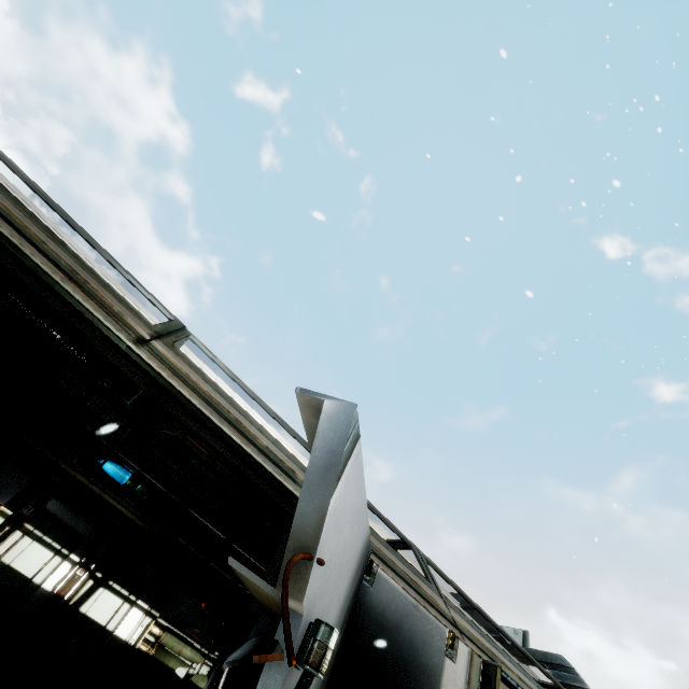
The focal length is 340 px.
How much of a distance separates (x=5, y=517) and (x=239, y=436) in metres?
8.14

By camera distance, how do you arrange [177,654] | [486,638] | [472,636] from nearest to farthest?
[472,636]
[486,638]
[177,654]

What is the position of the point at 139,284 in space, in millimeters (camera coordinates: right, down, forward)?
(-1870, -545, 3141)

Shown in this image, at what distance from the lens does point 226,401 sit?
272 centimetres

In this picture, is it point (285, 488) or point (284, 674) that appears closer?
point (284, 674)

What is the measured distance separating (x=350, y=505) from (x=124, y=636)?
927 cm

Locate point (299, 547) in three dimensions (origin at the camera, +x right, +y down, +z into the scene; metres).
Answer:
(-0.18, 0.81, 1.38)

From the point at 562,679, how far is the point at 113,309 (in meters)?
7.57

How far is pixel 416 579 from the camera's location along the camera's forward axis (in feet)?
10.5

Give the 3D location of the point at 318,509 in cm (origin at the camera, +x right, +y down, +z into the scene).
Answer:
(-11, 67, 140)

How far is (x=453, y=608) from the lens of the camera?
346 cm

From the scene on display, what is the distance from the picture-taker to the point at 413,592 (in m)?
2.89

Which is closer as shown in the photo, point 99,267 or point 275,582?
point 275,582

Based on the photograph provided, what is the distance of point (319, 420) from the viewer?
165 centimetres

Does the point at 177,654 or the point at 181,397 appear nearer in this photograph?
the point at 181,397

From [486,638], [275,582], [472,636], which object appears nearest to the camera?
[275,582]

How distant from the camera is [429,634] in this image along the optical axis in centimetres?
255

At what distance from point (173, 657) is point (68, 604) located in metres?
2.62

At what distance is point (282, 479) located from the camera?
7.61ft

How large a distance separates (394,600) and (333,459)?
1.74 m

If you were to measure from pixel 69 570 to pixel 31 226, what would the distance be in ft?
27.1

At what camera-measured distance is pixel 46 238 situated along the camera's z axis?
231 centimetres

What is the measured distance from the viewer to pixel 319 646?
1.28 m
